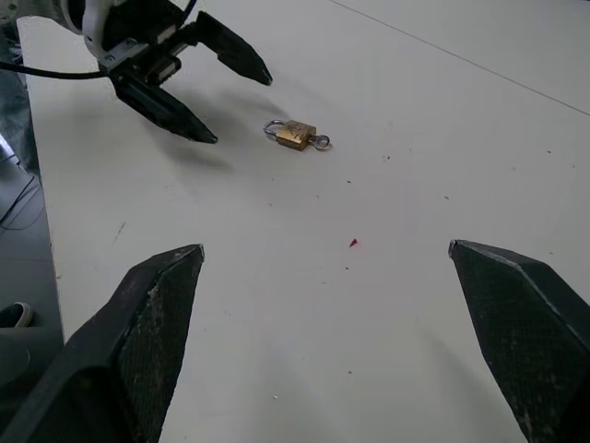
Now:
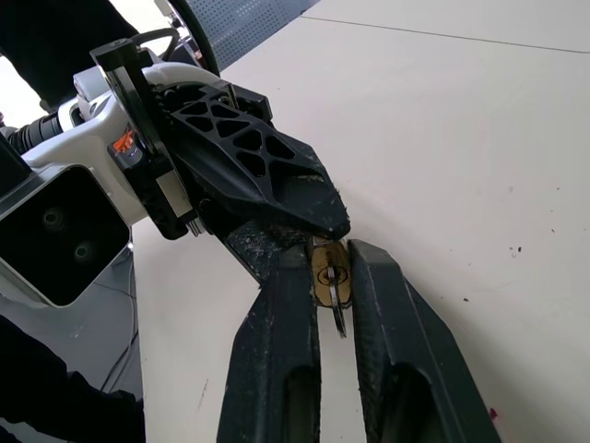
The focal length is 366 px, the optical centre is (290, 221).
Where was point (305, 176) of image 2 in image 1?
moved
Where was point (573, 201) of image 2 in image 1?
[422, 134]
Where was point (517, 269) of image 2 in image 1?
[379, 168]
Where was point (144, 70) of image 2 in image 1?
out of view
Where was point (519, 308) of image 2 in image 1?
[376, 189]
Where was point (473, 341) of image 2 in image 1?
[342, 206]
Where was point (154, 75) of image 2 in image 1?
out of view
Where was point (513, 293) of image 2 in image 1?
[374, 181]
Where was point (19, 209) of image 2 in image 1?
out of view
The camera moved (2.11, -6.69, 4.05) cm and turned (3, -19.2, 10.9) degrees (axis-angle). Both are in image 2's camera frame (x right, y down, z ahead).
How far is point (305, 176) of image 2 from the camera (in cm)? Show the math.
Match in image 1: it moved, so can't triangulate
Estimated depth ≈ 9.8 cm
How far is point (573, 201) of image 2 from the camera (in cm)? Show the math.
Match in image 1: (422, 134)
Lens distortion: small
Without the rotation = (422, 134) rotated by (-3, 19.2, -10.9) degrees = (560, 98)
Shift in y = 98 - 201 = -103 px
Pixels from centre = 98 - 221 = -123 px
Depth = (focal length * move down - pixels from centre * move ahead) / shift = (366 * (-6.69) - (-123) * 4.05) / (-103) = (-2448.54 - (-498.15)) / (-103) = -1950.39 / (-103) = 18.9 cm
